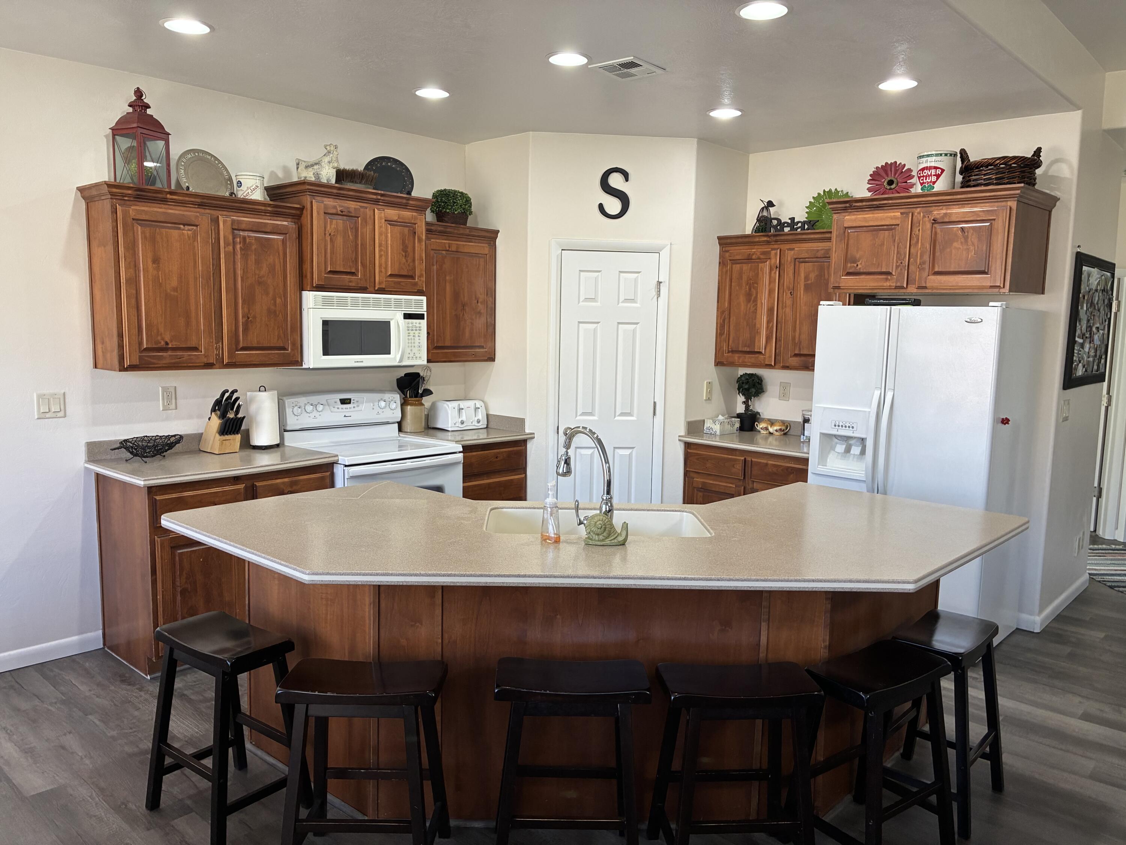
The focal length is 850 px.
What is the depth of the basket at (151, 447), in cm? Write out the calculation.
Edge pixels: (110, 450), (182, 441)
Actual span ≈ 35.1 cm
Apparent span = √((182 − 110)² + (450 − 441)²) = 73 px
Depth = focal length × actual span / apparent span = 850 × 35.1 / 73 = 408.7 cm
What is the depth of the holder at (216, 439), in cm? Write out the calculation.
Edge pixels: (201, 436), (240, 436)
Actual span ≈ 20.1 cm
Apparent span = 240 − 201 = 39 px
Depth = focal length × actual span / apparent span = 850 × 20.1 / 39 = 438.1 cm
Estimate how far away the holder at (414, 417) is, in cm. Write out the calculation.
Edge pixels: (414, 397), (413, 432)
Actual span ≈ 21.7 cm
Apparent span = √((414 − 413)² + (432 − 397)²) = 35 px
Depth = focal length × actual span / apparent span = 850 × 21.7 / 35 = 527.0 cm
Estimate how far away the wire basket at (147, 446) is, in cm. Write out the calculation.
Edge pixels: (110, 449), (182, 440)
Actual span ≈ 34.9 cm
Apparent span = √((182 − 110)² + (449 − 440)²) = 73 px
Depth = focal length × actual span / apparent span = 850 × 34.9 / 73 = 406.4 cm
